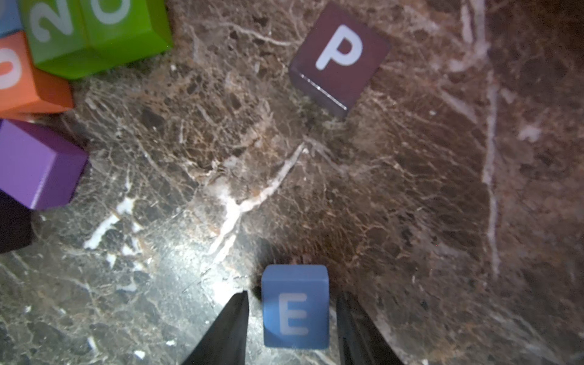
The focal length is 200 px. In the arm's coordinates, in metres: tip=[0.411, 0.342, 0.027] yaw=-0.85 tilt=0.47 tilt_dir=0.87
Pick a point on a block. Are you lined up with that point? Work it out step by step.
Block: at (295, 285)
Going straight down, the gripper lands at: (290, 304)
Error right in the image ≈ 0.002 m
Error up in the image ≈ 0.011 m
Image right, in the arm's axes = (cos(yaw), sin(yaw)) = (cos(-0.85), sin(-0.85)) = (0.660, -0.751)
Image up, in the arm's axes = (-sin(yaw), cos(yaw)) = (0.751, 0.660)
Move = error right × image right + error up × image up = 0.002 × (0.660, -0.751) + 0.011 × (0.751, 0.660) = (0.010, 0.006) m
Target = tip + move = (0.411, 0.342) + (0.010, 0.006) = (0.421, 0.348) m
Distance to move = √(0.010² + 0.006²) = 0.012 m
Lined up (within 0.02 m)? 0.012 < 0.02, so yes
